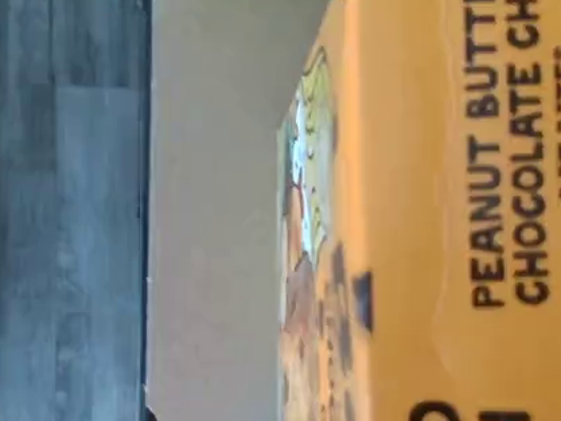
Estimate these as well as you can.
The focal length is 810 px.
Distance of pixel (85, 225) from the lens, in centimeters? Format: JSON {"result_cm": 95.6}
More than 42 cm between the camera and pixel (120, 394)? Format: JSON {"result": true}
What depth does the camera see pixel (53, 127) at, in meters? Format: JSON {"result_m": 0.962}
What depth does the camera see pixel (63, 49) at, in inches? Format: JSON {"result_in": 38.4}
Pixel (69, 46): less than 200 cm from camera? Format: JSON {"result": true}
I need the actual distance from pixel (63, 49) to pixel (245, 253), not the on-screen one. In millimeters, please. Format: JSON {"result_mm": 787}
